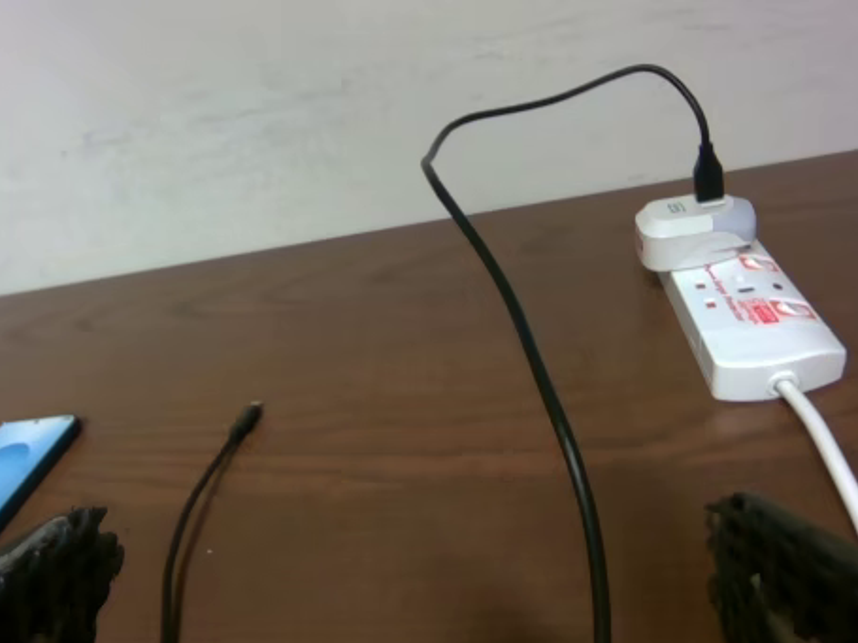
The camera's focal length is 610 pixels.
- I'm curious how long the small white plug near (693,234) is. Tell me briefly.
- Best guess, 7.0 cm.
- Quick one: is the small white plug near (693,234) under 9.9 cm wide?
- Yes
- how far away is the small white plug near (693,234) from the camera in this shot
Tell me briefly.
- Estimated at 38.0 cm.
